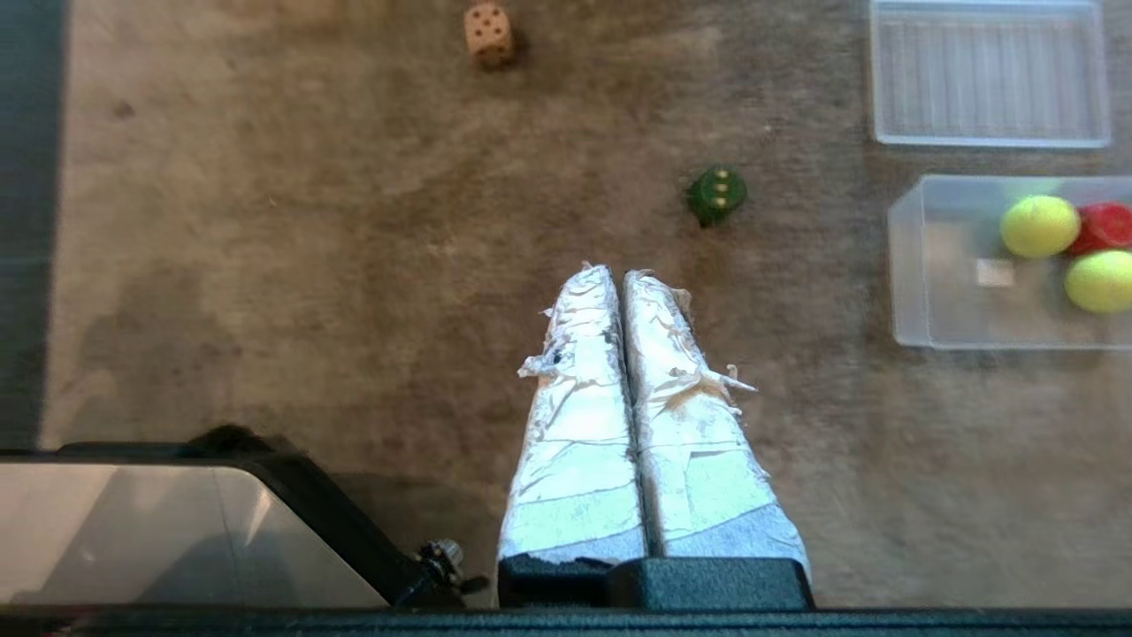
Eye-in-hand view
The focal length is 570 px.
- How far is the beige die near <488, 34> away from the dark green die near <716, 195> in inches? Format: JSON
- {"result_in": 12.3}
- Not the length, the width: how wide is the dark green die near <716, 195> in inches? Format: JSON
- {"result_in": 2.6}
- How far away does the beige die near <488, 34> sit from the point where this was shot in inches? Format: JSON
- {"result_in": 25.1}
